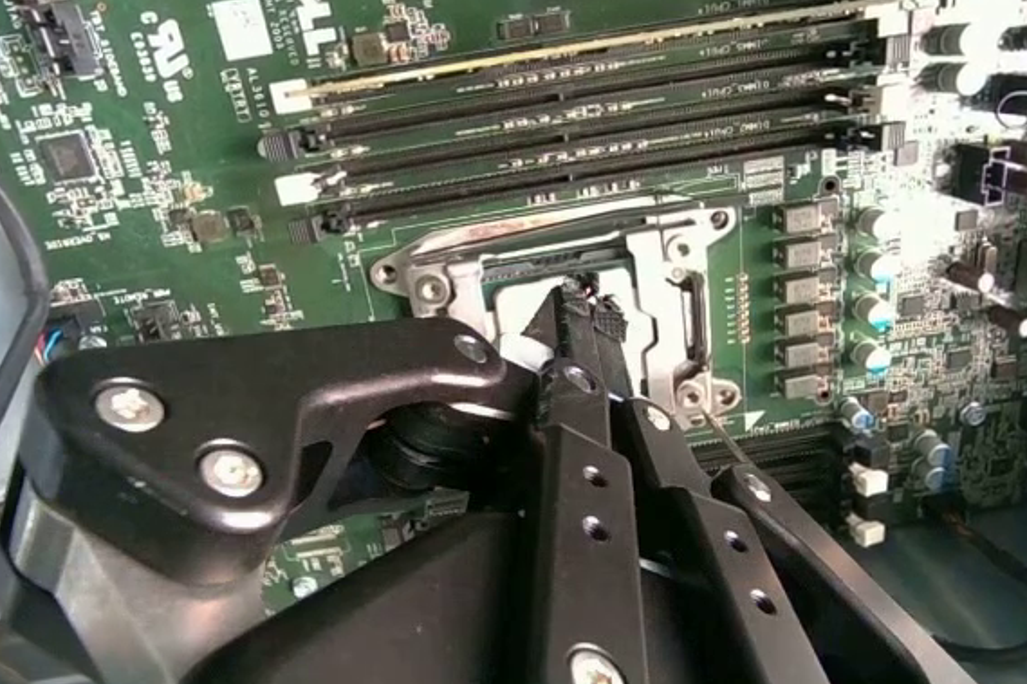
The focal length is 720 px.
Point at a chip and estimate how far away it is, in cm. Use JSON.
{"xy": [65, 154], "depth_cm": 18.1}
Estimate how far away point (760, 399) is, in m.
0.22
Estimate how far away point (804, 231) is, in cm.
20.0
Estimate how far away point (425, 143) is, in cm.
18.4
